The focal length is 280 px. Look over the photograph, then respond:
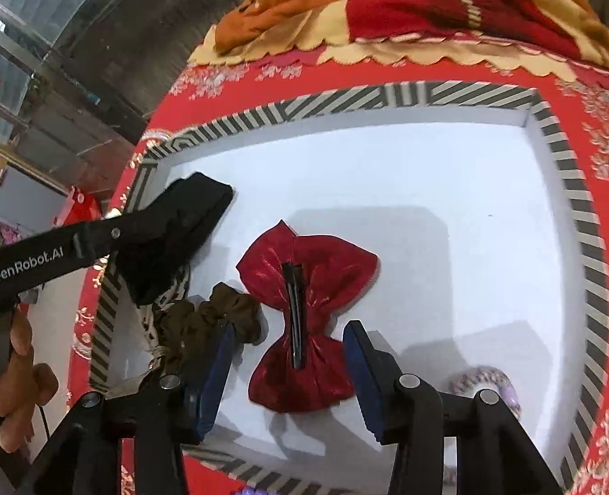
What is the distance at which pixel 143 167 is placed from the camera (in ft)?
0.741

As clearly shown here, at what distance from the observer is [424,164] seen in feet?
0.524

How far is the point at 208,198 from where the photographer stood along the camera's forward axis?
7.51 inches

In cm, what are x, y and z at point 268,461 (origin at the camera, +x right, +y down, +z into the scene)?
(-1.9, 12.8, 13.0)

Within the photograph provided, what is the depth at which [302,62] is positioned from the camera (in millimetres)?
243

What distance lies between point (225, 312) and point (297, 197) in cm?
8.7

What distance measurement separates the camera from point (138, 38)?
1.655 feet

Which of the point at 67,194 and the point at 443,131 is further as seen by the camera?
the point at 67,194

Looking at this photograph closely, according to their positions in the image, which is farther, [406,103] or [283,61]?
[283,61]

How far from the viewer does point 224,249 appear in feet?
0.632

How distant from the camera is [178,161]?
244 mm

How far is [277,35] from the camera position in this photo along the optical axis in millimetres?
262

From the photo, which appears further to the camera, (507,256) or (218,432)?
(218,432)

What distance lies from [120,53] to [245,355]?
0.921 m

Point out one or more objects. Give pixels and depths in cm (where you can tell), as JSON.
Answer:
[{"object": "lilac bead bracelet", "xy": [484, 383]}, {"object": "red bow clip", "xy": [309, 325], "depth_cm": 13.6}]

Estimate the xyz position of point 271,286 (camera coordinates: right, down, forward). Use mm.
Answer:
(-18, 22, 154)

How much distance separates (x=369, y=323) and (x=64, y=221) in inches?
95.94

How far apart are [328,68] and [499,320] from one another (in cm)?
25.1
